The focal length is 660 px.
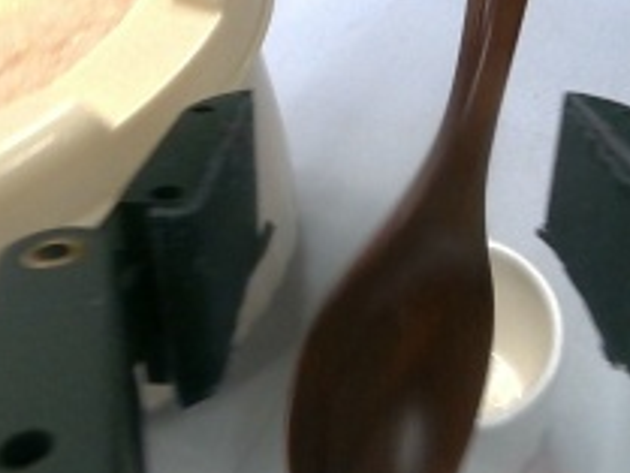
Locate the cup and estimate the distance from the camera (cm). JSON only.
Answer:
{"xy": [513, 326], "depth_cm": 21.5}

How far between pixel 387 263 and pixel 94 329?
5.3 cm

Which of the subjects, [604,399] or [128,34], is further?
[604,399]

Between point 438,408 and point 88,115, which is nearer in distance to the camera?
point 438,408

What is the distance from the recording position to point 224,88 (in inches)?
6.57

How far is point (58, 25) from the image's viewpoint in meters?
0.189

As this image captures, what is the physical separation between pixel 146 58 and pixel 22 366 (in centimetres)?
10.5

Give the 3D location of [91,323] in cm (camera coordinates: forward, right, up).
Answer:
(6.9, -2.3, -0.9)

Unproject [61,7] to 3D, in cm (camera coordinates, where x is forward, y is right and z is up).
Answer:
(20.2, -7.7, 7.0)

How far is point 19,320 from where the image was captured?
7.0cm

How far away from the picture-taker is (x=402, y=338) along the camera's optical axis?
11.4 cm

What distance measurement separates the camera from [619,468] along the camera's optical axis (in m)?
0.216

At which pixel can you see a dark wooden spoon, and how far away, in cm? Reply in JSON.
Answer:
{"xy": [402, 372], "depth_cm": 11.5}

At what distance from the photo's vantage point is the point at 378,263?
108 mm

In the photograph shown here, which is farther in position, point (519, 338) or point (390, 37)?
point (390, 37)

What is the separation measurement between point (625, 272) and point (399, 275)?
3.6 cm

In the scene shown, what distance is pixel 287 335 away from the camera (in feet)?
0.893

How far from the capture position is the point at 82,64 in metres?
0.154
